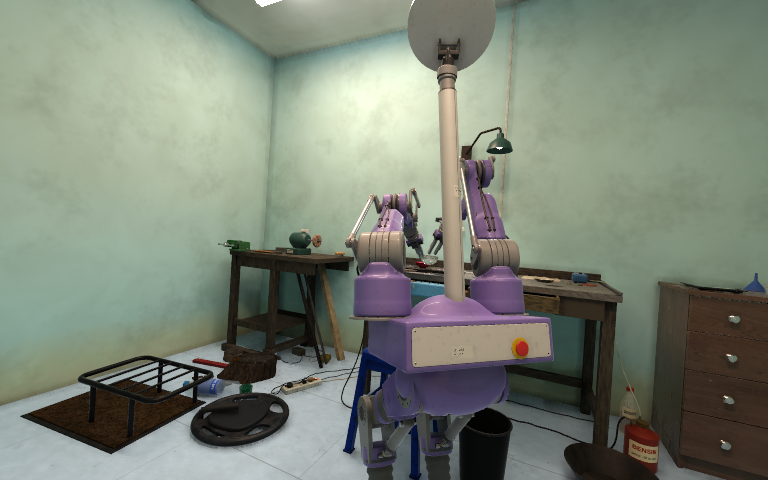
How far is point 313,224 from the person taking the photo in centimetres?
284.0

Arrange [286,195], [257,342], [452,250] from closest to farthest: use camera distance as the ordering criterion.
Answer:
1. [452,250]
2. [257,342]
3. [286,195]

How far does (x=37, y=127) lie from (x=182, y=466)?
5.916 ft

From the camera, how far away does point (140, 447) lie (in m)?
1.375

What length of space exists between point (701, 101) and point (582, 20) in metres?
0.812

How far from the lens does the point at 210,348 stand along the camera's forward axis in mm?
2543

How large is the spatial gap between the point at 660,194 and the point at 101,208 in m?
3.213

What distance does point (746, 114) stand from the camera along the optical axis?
1.676m

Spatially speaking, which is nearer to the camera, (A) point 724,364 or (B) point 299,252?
(A) point 724,364

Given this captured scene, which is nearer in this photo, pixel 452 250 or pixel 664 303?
pixel 452 250

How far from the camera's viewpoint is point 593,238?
1951 mm

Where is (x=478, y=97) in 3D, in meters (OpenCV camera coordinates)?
(0.653, -0.985, 2.258)

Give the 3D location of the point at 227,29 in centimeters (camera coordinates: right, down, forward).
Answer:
(-125.0, -168.1, 260.9)

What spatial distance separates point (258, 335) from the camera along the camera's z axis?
2.929 m

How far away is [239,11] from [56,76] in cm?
126.7

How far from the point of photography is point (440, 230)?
1591 millimetres

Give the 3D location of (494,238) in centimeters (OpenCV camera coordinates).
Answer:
(32.5, -0.4, 96.1)

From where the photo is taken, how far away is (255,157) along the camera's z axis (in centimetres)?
293.6

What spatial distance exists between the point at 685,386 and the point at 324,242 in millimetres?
2362

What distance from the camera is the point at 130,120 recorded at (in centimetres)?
203.9

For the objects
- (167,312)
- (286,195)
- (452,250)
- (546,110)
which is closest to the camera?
(452,250)

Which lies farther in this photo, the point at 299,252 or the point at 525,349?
the point at 299,252

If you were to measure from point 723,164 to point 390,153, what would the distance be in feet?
6.345
